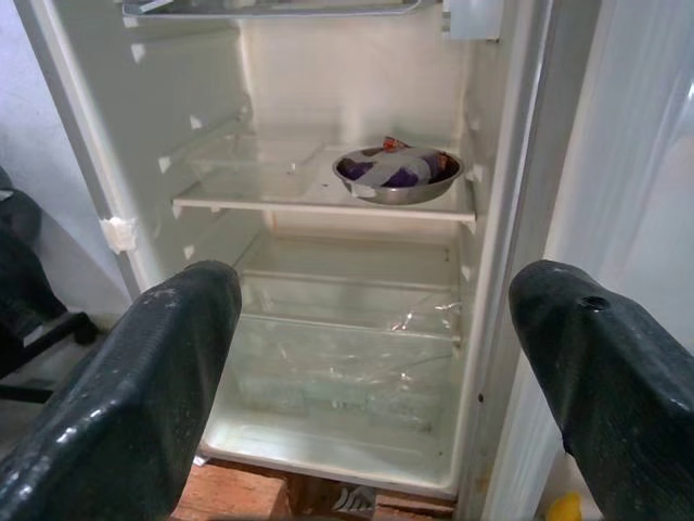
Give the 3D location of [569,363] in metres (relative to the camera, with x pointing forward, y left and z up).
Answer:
(0.078, -0.039, -0.019)

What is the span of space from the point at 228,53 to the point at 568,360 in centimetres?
69.8

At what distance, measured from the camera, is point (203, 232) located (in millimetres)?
634

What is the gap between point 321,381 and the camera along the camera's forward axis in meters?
0.700

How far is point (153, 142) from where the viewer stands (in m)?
0.514

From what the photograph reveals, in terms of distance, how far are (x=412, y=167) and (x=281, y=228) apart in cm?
39.1

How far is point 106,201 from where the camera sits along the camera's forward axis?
47.6 centimetres

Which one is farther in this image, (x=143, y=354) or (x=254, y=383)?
(x=254, y=383)

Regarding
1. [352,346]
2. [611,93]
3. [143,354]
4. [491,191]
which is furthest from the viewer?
[352,346]

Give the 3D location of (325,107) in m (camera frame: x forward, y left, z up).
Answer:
(0.713, 0.040, 0.241)

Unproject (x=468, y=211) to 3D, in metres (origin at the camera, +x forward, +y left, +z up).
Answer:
(0.494, -0.132, 0.053)

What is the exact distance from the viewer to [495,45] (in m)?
0.421

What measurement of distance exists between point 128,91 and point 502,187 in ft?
1.293

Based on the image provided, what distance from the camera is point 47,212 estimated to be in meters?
1.090

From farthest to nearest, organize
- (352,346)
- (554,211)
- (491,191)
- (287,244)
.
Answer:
(287,244) > (352,346) > (491,191) > (554,211)

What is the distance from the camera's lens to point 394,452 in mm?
686

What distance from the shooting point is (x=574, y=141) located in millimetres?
290

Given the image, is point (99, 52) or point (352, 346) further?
point (352, 346)

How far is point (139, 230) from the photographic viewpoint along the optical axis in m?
0.507

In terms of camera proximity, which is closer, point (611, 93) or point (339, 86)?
point (611, 93)

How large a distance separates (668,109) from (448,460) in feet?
1.833

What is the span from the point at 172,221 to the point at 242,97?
0.858ft

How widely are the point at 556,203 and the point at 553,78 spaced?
8.8cm
